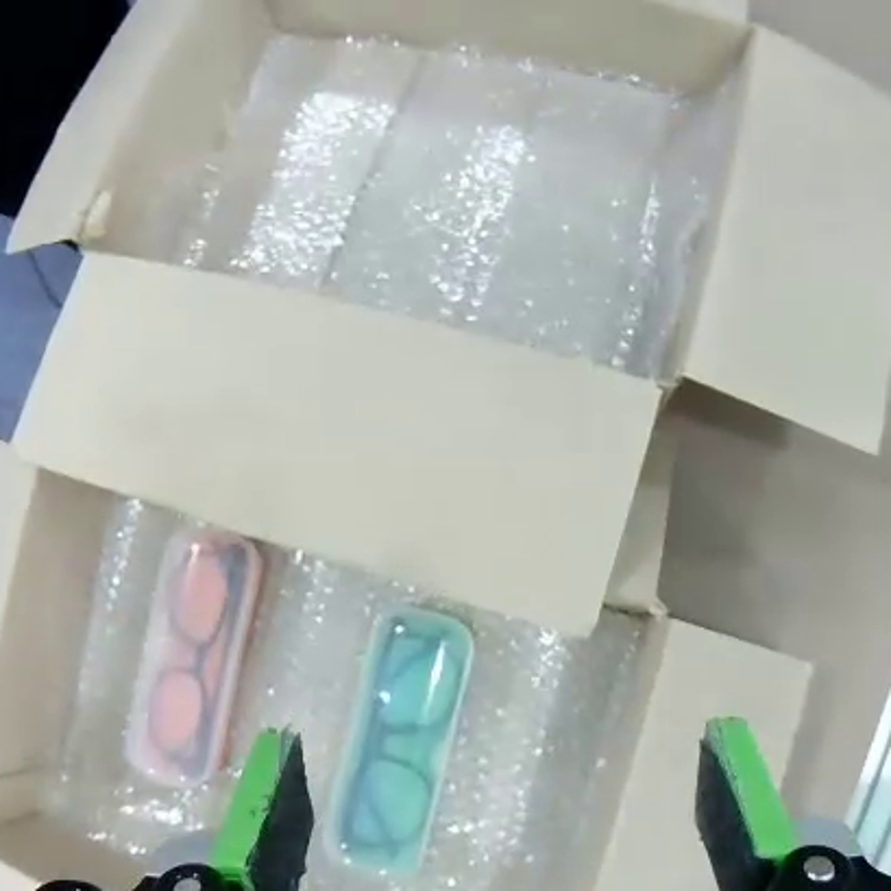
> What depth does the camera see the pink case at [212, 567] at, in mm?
It's about 489 millimeters away.
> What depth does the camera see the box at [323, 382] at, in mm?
It's about 406 millimeters away.
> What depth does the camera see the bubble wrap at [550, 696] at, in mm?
It's about 467 millimeters away.
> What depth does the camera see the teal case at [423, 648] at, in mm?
It's about 440 millimeters away.
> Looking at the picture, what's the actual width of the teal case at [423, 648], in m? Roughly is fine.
I'd say 0.05 meters.
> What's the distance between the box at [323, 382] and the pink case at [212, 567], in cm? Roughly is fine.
~16 centimeters
